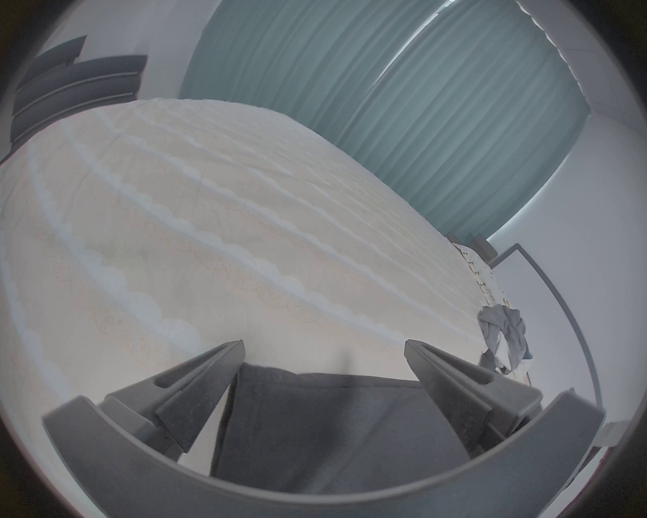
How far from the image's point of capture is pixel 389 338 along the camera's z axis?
7.17 inches

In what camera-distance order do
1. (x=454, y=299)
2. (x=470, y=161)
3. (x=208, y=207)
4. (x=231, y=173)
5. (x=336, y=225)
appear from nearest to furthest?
(x=208, y=207) → (x=231, y=173) → (x=336, y=225) → (x=454, y=299) → (x=470, y=161)

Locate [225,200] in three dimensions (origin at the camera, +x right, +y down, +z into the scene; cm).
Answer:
(-10.8, -6.6, 17.6)

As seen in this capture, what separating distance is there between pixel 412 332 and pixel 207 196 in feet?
1.003

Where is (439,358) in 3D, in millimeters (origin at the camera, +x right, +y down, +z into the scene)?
(52, 44, 63)

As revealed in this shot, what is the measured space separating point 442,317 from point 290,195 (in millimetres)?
360

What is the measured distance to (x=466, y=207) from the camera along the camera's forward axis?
50.36 inches

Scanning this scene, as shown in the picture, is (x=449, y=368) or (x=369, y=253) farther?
(x=369, y=253)

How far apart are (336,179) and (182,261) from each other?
41.4 cm

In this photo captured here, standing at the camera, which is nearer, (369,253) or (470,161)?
(369,253)

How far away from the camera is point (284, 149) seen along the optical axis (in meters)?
0.392

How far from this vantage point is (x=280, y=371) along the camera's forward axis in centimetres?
10.5

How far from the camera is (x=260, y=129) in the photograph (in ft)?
1.342

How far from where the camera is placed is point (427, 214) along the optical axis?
1392 mm

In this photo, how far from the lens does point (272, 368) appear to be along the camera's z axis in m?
0.104

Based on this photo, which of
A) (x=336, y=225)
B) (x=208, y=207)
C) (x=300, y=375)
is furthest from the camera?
(x=336, y=225)

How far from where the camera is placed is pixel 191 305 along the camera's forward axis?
0.323 feet

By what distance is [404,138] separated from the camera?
1063 mm

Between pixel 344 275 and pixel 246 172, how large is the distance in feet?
0.675

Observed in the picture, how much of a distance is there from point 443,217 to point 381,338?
1.661 meters

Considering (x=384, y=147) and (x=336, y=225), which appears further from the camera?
(x=384, y=147)

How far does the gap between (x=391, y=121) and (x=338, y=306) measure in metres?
1.424

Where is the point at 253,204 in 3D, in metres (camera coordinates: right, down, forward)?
(-0.083, -0.066, 0.197)
